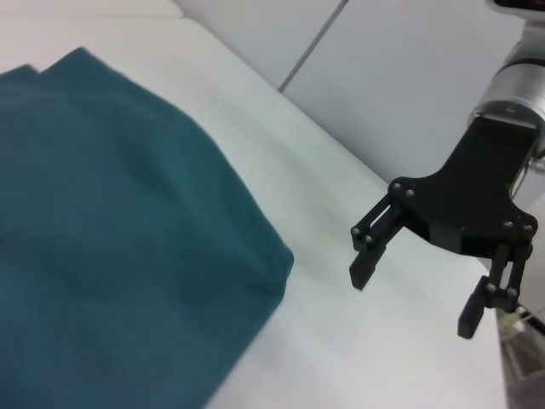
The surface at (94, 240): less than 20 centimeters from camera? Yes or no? no
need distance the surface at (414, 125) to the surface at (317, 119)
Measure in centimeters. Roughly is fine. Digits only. 14
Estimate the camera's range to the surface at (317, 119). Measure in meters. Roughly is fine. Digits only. 0.78
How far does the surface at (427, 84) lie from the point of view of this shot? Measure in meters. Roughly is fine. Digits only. 0.70
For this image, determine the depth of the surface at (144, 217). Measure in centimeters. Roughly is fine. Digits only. 38
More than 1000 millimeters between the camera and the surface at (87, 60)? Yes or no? no
